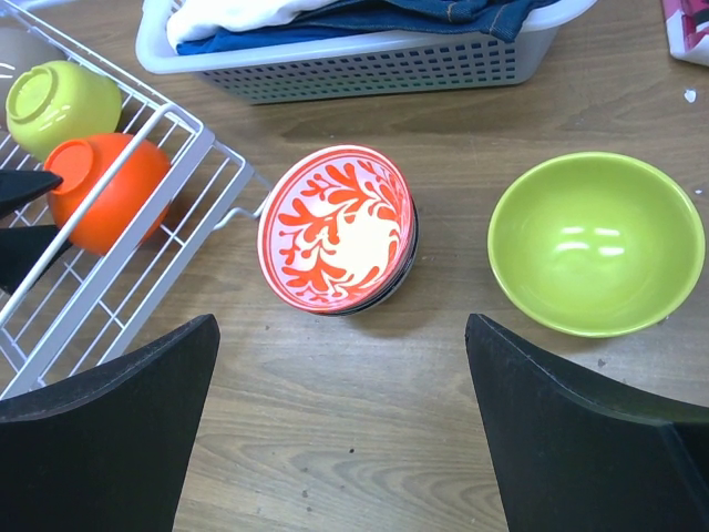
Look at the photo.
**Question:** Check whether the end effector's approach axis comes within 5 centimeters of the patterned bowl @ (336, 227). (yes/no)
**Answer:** No.

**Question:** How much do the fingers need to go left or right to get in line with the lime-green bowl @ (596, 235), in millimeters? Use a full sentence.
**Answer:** The left/right displacement of the lime-green bowl @ (596, 235) relative to the tool tip is 160 millimeters to the right.

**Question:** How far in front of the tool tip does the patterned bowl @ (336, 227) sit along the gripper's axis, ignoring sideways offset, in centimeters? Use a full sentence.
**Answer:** Ignoring sideways offset, the patterned bowl @ (336, 227) is ahead of the fingertips along the gripper's axis by 15.7 centimeters.

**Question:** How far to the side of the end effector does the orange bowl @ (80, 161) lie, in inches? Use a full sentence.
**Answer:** The lateral move that lines the hand up with the orange bowl @ (80, 161) is 8.2 inches to the left.

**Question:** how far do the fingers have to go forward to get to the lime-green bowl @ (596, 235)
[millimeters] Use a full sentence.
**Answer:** Counting only the direction the gripper points, the lime-green bowl @ (596, 235) is ahead of the jaw tips by 112 millimeters.

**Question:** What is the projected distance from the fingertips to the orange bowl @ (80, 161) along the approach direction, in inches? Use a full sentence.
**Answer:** Measured along the approach axis, the fingertips are short of the orange bowl @ (80, 161) by 7.9 inches.

